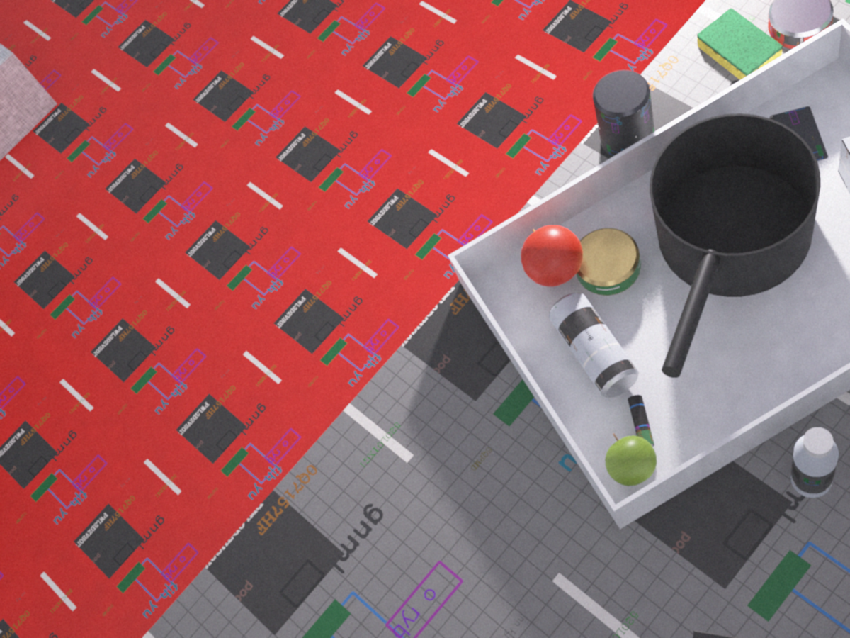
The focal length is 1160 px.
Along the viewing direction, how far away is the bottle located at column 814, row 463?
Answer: Approximately 1.2 m.
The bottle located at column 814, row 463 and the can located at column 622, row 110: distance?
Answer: Estimated: 0.5 m.
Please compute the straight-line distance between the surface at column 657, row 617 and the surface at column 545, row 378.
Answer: It comes to 0.3 m.
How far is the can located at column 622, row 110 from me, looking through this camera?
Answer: Somewhere near 1.5 m.
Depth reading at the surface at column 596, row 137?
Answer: Maybe 1.6 m.
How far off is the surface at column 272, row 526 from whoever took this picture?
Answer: The camera is 1.5 m from the surface at column 272, row 526.
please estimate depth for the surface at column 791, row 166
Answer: I'd estimate 1.5 m.
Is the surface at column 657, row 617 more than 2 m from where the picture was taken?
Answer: No
